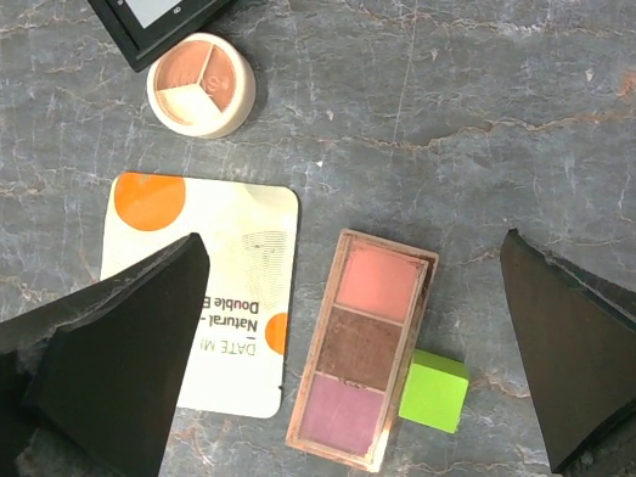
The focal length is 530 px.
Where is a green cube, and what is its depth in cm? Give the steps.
Location: (438, 376)
Edges: (406, 383), (463, 399)
Apparent span = sqrt((463 - 406)^2 + (399 - 383)^2) = 59 px
True span ≈ 2.5 cm
Distance = focal length * true span / apparent span = 530 * 2.5 / 59 = 22.5 cm
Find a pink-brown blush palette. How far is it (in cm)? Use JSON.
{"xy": [381, 275], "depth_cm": 24.4}
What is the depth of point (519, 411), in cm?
24.2
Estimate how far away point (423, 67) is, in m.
0.252
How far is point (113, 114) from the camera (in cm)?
27.0
